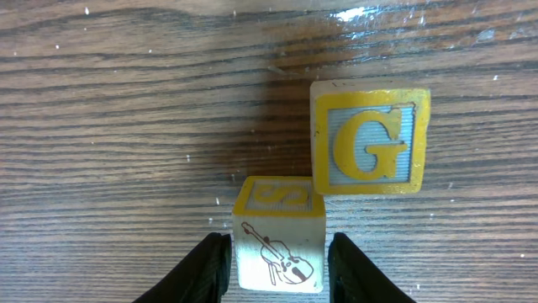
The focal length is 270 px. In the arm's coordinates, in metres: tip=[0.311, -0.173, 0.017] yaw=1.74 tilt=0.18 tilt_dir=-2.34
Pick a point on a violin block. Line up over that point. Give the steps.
Violin block: pixel (279, 209)
Spot straight below the gripper: (267, 248)
Error right in the picture ≈ 0.004 m
Error up in the picture ≈ 0.017 m
Picture right, in the arm's axes = (cos(yaw), sin(yaw)) = (cos(1.74), sin(1.74)) = (-0.168, 0.986)
Picture up, in the arm's axes = (-sin(yaw), cos(yaw)) = (-0.986, -0.168)
Move = error right × picture right + error up × picture up = 0.004 × (-0.168, 0.986) + 0.017 × (-0.986, -0.168) = (-0.017, 0.001) m
Target = tip + move = (0.311, -0.173) + (-0.017, 0.001) = (0.294, -0.172) m
Distance to move = √((-0.017)² + 0.001²) = 0.017 m
Lined up to begin with (within 0.02 m)? 0.017 < 0.02, so yes
